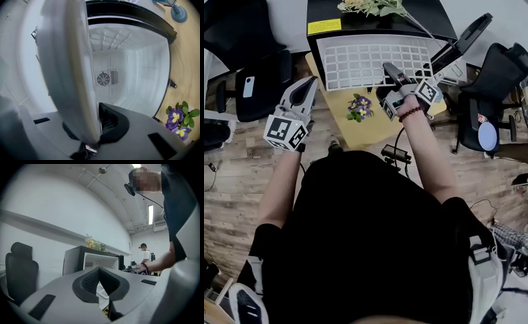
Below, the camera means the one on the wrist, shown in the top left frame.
Q1. How far is the shelf at (115, 40) away from point (118, 44)?
A) 0.8 cm
B) 5.4 cm
C) 1.5 cm
D) 2.8 cm
A1. B

Q2. How far back from the lens is the shelf at (115, 40)?
A) 16.9 cm
B) 30.9 cm
A2. A

Q3. So how much further back is point (130, 69) than point (140, 38), then?
A) 117.4 cm
B) 64.6 cm
C) 19.6 cm
D) 35.6 cm
A3. C

Q4. Need to know how much deeper point (113, 85) is than point (118, 44).
A) 9.0 cm
B) 5.2 cm
C) 15.5 cm
A4. C

Q5. By what amount is point (96, 76) deeper than point (102, 40)?
A) 17.4 cm
B) 11.0 cm
A5. A

Q6. If you stretched a string from point (130, 69) straight to point (96, 76), how long would it be?
A) 24.3 cm
B) 14.7 cm
A6. A

